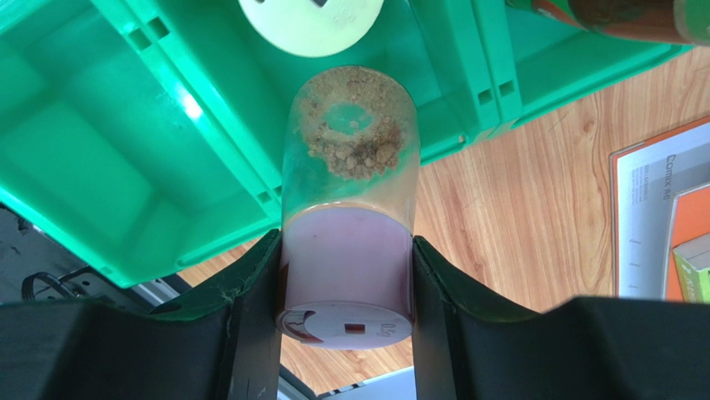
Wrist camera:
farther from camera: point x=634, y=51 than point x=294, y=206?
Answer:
Yes.
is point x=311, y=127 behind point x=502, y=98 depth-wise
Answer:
No.
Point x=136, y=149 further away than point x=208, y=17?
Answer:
Yes.
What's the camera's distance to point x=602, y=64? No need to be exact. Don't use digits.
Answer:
Twenty centimetres.
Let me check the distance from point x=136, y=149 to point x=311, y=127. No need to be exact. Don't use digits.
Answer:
Eighteen centimetres.
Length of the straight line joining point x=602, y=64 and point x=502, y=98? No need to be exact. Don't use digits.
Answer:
Eight centimetres.
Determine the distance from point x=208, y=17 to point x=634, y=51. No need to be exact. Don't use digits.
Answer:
Twenty-three centimetres.
